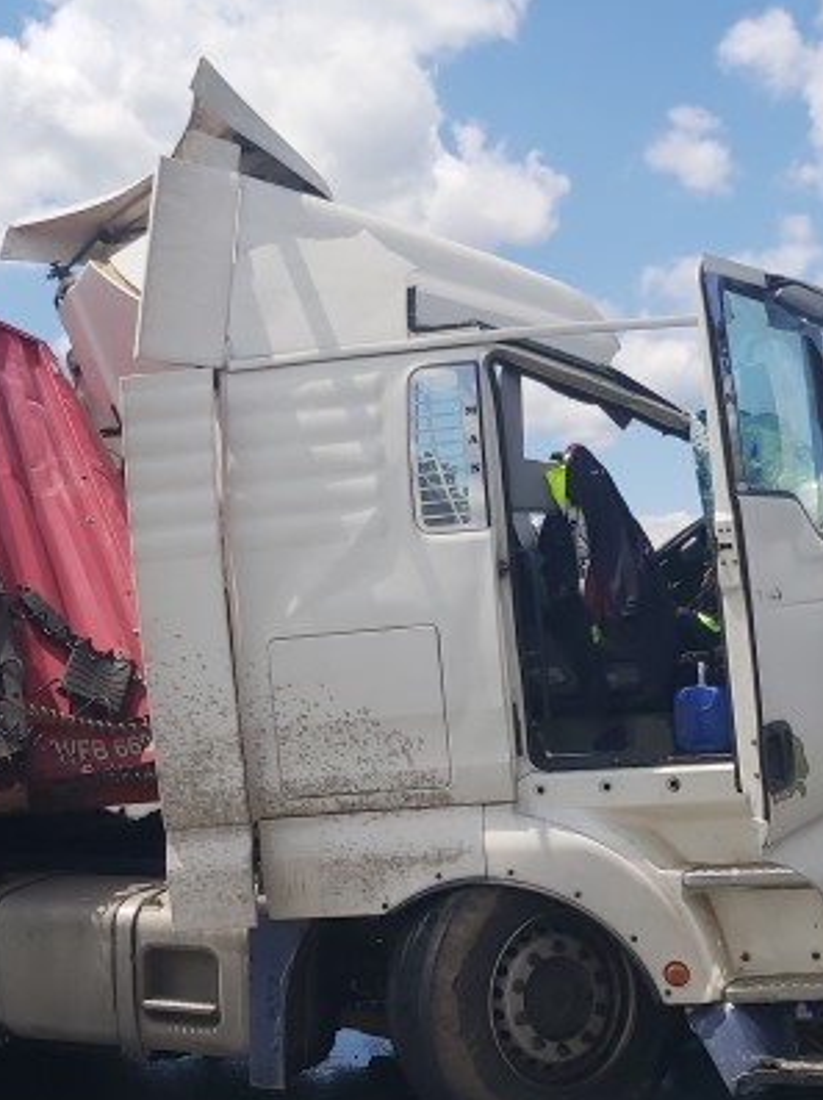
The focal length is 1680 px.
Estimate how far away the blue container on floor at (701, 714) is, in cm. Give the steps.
Endpoints: (698, 660), (703, 756)
Physical size ≈ 28.7 cm
Apparent size = √((703 - 698)² + (756 - 660)²) = 96 px
Distance from the camera = focal length · physical size / apparent size = 1680 · 28.7 / 96 = 502.2 cm
